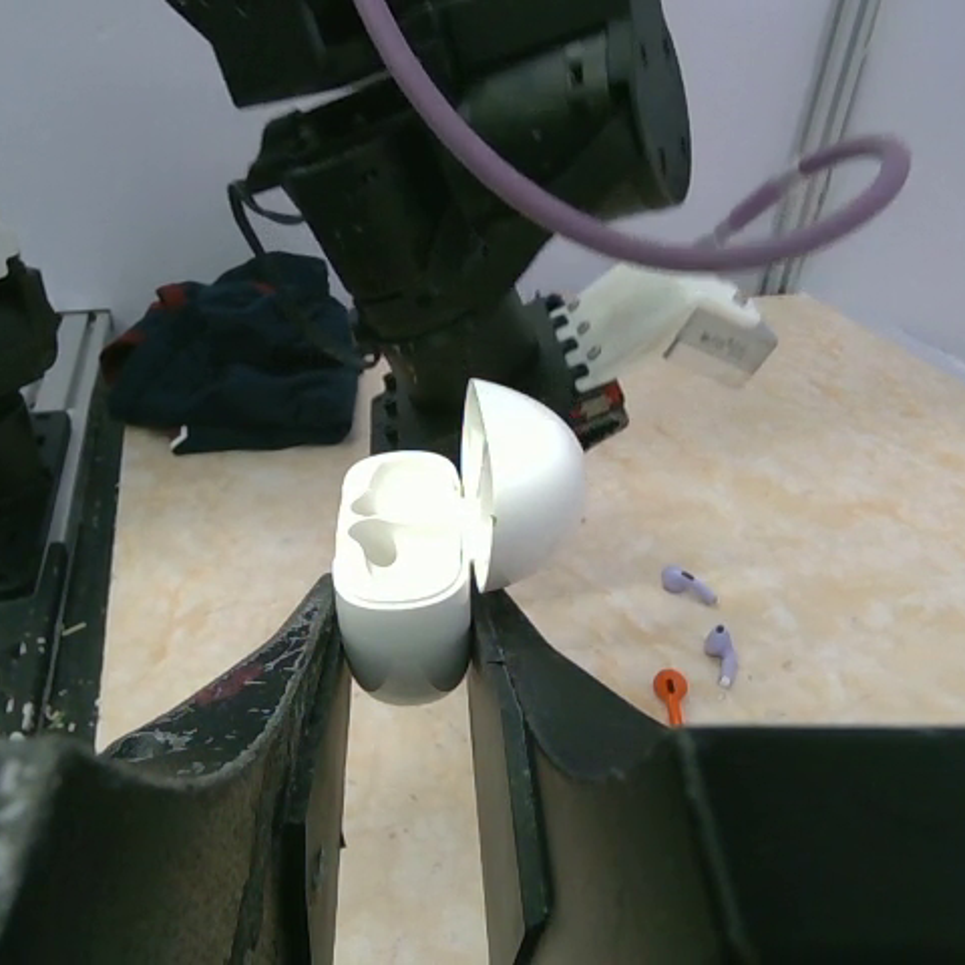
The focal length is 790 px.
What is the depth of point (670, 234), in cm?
85.3
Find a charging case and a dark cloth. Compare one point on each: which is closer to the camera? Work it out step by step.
Charging case: pixel (429, 531), depth ≈ 12.3 cm
Dark cloth: pixel (214, 370), depth ≈ 56.7 cm
Comparison: 12.3 < 56.7
Closer: charging case
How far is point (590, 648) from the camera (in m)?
0.409
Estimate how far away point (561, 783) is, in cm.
5.6
